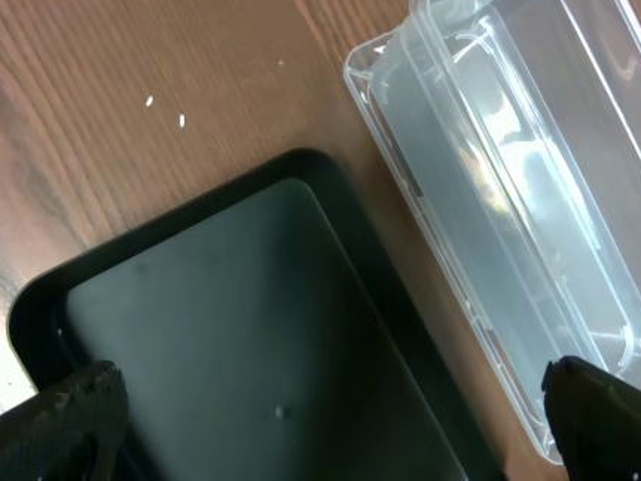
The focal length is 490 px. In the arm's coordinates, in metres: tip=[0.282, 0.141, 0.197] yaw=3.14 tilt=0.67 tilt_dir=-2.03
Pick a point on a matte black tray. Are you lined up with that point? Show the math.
Matte black tray: pixel (241, 303)
Spot straight below the gripper: (216, 313)
Error right in the image ≈ 0.015 m
Error up in the image ≈ 0.007 m
Image right, in the arm's axes = (cos(yaw), sin(yaw)) = (cos(3.14), sin(3.14)) = (-1.000, 0.002)
Image up, in the arm's axes = (-sin(yaw), cos(yaw)) = (-0.002, -1.000)
Move = error right × image right + error up × image up = 0.015 × (-1.000, 0.002) + 0.007 × (-0.002, -1.000) = (-0.015, -0.007) m
Target = tip + move = (0.282, 0.141) + (-0.015, -0.007) = (0.267, 0.134) m
Distance to move = √((-0.015)² + (-0.007)²) = 0.017 m
Lined up (within 0.02 m)? 0.017 < 0.02, so yes
